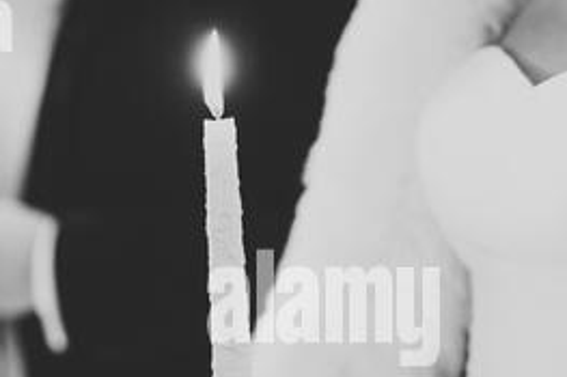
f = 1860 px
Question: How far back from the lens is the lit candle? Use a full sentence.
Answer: The distance from the camera to the lit candle is 96.4 cm.

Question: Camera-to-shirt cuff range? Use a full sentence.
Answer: In this image, the depth of the shirt cuff is roughly 107.6 cm.

